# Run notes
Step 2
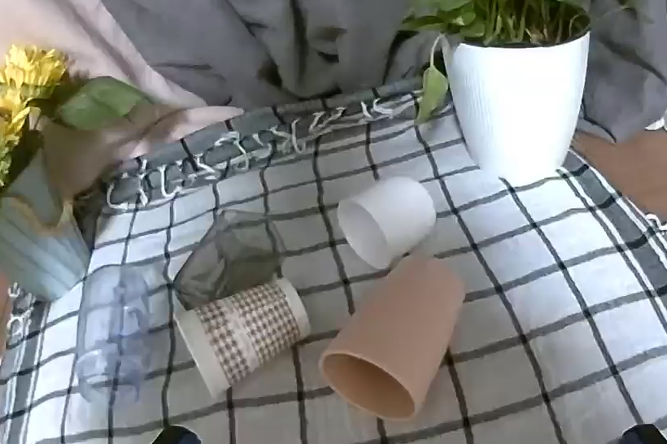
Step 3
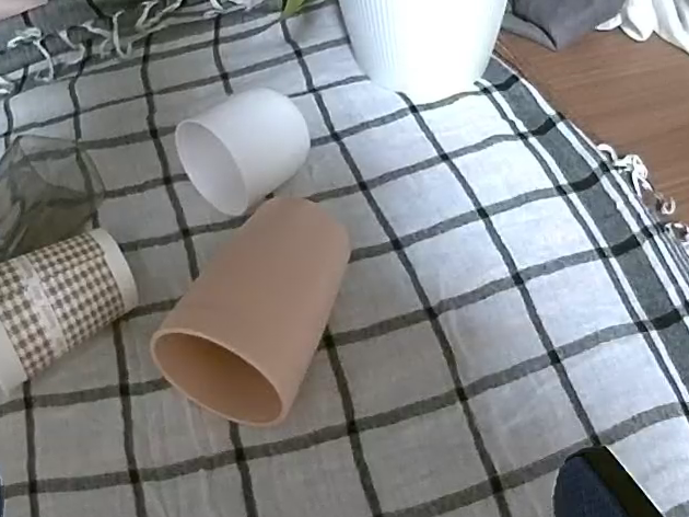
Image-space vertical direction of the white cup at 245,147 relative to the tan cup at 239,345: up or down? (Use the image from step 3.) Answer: up
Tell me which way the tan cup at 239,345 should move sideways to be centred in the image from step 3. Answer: right
